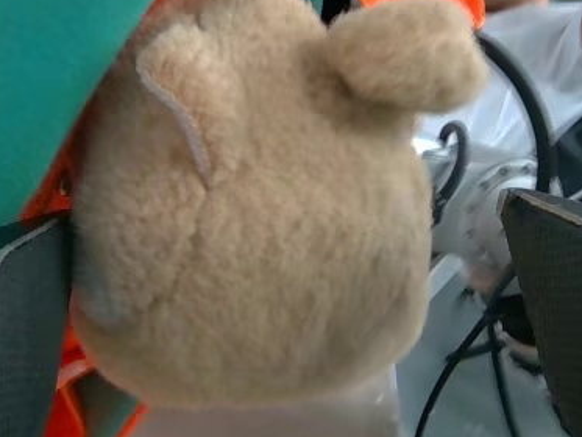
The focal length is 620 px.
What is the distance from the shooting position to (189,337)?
0.312ft

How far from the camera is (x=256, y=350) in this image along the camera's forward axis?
9.8cm

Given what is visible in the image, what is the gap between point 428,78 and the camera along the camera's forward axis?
93 mm

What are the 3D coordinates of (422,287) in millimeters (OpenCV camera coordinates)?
(22, 12, 109)

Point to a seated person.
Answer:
(548, 0)

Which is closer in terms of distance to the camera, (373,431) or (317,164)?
(317,164)

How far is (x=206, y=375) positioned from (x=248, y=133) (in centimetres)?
3.9

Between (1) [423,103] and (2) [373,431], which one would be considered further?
(2) [373,431]

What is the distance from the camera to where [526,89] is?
23.4cm

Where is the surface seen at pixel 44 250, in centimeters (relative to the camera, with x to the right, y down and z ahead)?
(-3.4, 0.4, 8.3)

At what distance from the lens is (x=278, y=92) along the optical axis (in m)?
0.10

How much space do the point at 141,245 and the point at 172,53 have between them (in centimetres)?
2.9

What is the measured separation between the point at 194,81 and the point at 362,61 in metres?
0.03

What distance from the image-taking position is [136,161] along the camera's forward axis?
9.1 cm

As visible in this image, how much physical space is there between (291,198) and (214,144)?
1.4 centimetres

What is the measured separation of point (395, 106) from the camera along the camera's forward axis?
0.10 meters

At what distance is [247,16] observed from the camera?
0.319 feet
